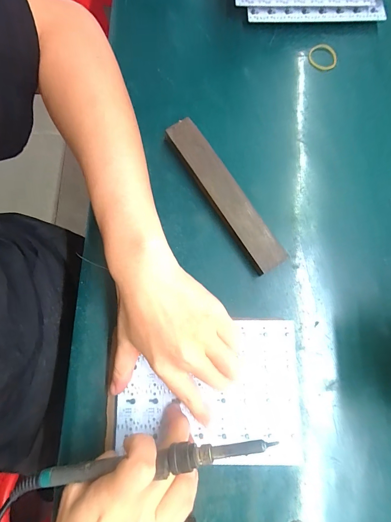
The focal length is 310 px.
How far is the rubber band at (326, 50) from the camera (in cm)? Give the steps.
Edge pixels: (307, 57), (337, 57)
True size ≈ 3.7 cm
Size in the image = 337 − 307 = 30 px
Distance from the camera = focal length × true size / size in the image = 310 × 3.7 / 30 = 38.2 cm
